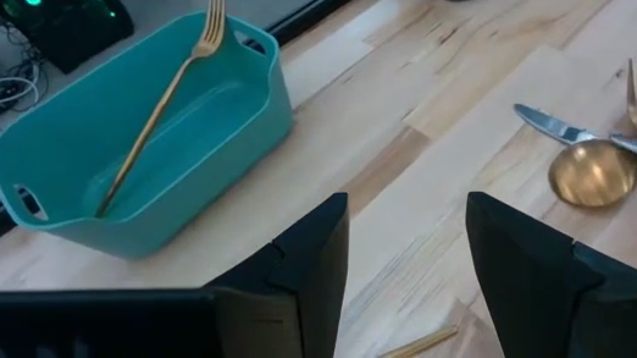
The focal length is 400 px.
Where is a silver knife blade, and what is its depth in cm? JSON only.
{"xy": [568, 133], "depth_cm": 29.7}
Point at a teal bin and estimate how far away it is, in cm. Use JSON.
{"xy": [60, 150], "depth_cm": 32.9}
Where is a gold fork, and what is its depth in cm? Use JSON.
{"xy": [212, 34], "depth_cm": 35.3}
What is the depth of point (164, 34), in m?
0.357
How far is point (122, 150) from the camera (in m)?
0.366
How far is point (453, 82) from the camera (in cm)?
35.6
